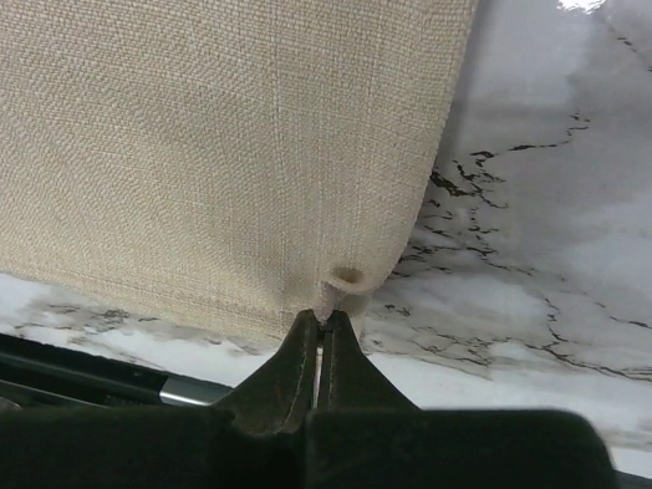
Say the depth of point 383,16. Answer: 9.1 cm
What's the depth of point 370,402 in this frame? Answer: 8.0 cm
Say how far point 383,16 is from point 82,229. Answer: 11.6 cm
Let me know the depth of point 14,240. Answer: 17.0 cm
